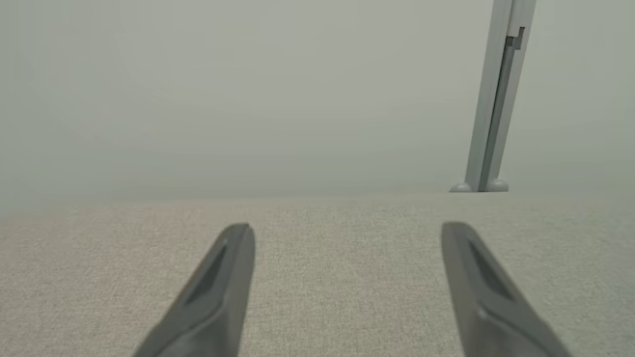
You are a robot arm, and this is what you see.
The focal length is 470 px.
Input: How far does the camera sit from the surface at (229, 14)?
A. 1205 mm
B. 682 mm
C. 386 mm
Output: B
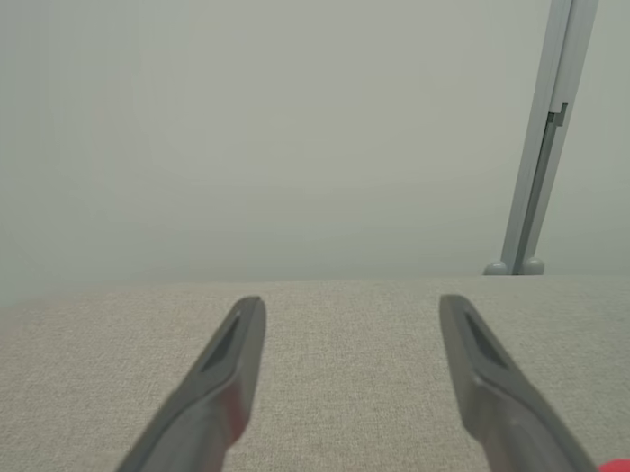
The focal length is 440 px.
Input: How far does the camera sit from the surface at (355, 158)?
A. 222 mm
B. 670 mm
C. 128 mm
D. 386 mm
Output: B
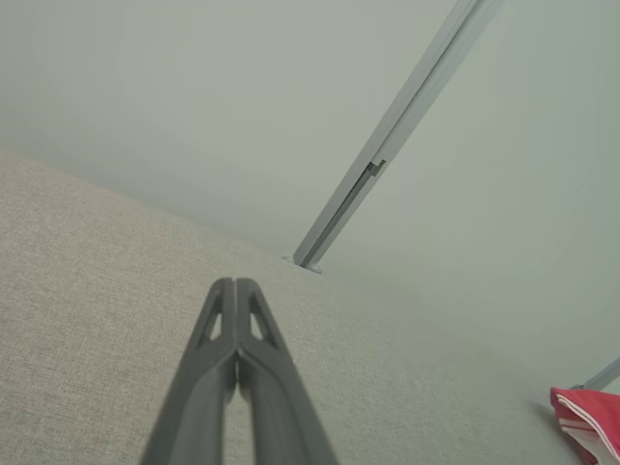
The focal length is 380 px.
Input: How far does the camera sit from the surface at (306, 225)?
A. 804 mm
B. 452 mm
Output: A
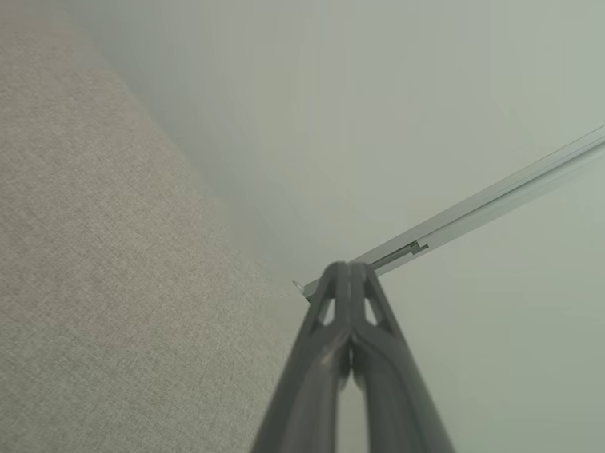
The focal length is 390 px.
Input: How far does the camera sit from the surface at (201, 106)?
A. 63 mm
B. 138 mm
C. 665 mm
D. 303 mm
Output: C
